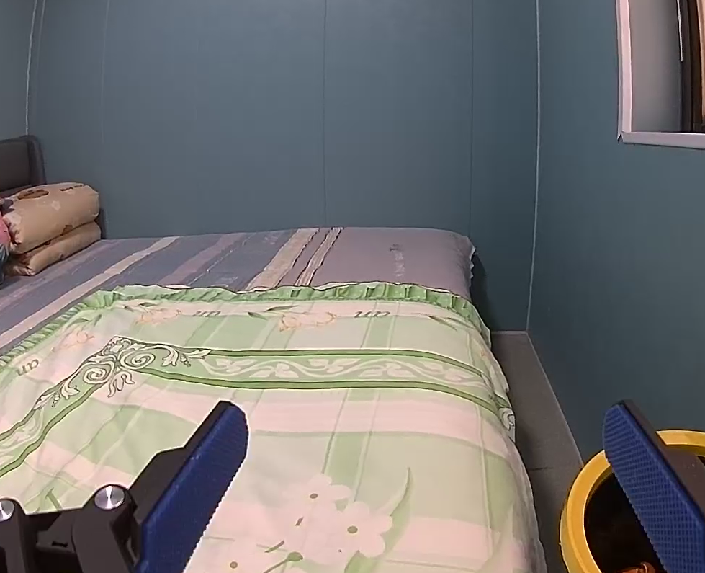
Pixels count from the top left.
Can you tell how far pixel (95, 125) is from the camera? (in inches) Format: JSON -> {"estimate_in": 74.6}
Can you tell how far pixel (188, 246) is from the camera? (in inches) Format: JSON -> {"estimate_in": 67.9}
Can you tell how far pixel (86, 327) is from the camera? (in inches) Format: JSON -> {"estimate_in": 34.0}
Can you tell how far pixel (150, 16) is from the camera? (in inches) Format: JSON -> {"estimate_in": 66.1}
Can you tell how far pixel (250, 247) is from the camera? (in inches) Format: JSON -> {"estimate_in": 64.4}
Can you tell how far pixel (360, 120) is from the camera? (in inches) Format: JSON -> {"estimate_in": 66.4}
